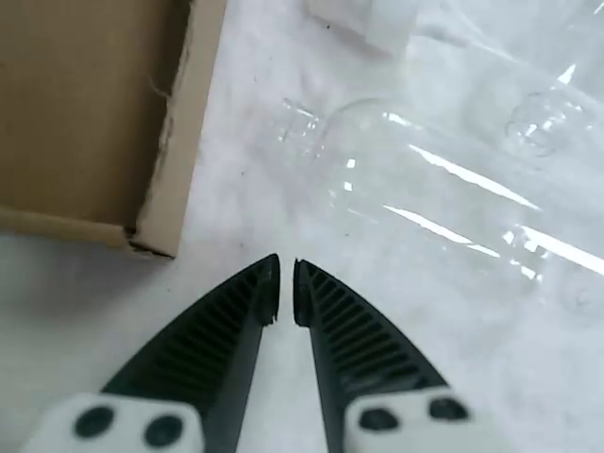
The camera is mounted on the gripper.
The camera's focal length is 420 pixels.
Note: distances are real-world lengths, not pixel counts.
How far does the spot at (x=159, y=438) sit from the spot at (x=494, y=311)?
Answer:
4.8 in
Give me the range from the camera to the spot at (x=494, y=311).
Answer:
6.0 in
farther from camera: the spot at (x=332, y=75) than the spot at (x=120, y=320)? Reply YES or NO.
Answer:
YES
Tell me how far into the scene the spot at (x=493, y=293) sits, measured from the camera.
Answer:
6.1 in
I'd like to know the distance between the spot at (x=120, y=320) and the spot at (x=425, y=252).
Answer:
4.2 in
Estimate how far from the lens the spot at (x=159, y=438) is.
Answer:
2.8 in
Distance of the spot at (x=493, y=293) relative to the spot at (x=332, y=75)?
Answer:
3.9 in
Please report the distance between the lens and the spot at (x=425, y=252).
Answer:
6.1 in
